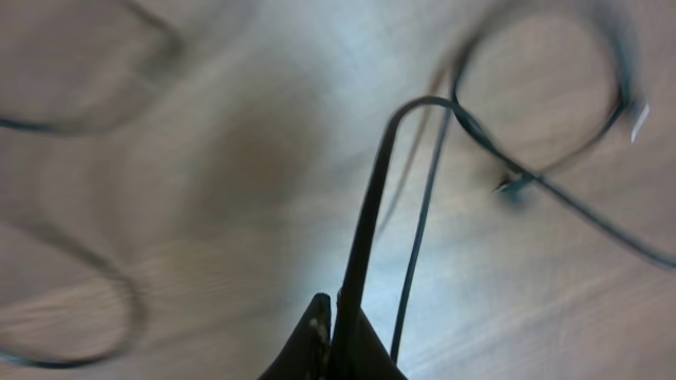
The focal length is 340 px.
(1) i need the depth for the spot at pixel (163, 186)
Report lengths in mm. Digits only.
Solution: 256
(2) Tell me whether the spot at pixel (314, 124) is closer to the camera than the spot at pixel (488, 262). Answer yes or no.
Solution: yes
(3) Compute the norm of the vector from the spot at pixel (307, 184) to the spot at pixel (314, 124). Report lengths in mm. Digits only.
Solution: 46
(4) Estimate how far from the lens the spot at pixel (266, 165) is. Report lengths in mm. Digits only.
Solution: 258
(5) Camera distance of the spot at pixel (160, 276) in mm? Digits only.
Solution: 274
